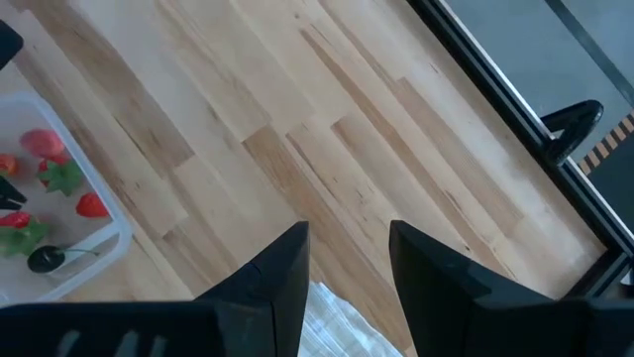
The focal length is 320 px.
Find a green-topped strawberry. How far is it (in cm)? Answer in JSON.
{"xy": [60, 175], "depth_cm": 29.8}
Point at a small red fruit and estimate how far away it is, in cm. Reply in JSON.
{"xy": [91, 208], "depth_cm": 30.8}
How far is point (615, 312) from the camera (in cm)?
3.5
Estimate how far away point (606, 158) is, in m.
1.418
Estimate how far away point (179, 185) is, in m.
0.339
